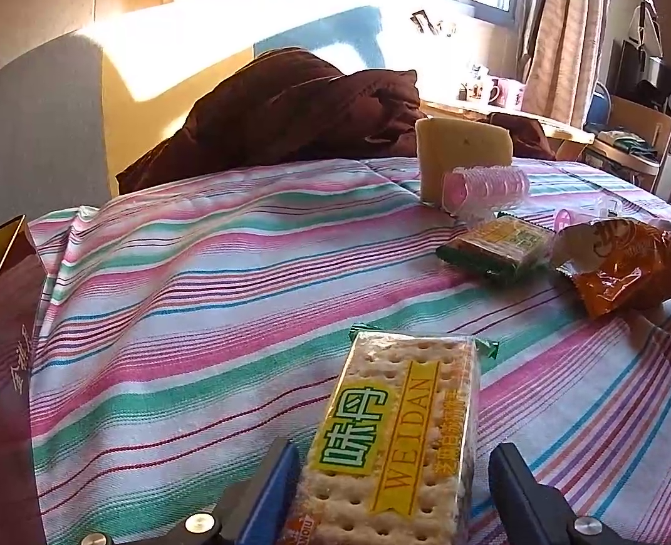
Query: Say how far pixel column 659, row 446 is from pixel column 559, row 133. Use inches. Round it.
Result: ~46 inches
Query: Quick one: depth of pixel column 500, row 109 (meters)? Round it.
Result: ~1.23 meters
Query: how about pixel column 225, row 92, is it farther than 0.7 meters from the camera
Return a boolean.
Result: False
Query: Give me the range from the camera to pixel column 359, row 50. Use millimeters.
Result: ~937 millimeters
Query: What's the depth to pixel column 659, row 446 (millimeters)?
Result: ~108 millimeters
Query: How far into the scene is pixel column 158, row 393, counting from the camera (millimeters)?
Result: ~139 millimeters
